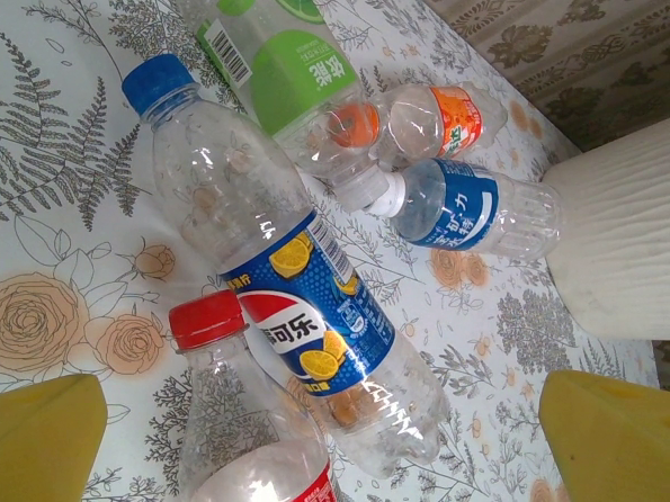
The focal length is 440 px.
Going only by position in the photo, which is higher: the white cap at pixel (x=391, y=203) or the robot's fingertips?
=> The white cap at pixel (x=391, y=203).
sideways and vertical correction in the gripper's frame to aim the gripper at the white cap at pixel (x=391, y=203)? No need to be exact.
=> Right by 5 centimetres, down by 4 centimetres.
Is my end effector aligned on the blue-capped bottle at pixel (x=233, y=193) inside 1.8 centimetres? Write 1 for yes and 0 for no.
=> 0
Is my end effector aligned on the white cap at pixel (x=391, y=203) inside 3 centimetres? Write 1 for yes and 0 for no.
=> 0
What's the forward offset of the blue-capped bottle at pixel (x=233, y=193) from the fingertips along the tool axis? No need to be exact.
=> Approximately 11 centimetres.
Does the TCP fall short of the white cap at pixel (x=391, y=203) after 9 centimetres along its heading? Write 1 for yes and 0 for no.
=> 1
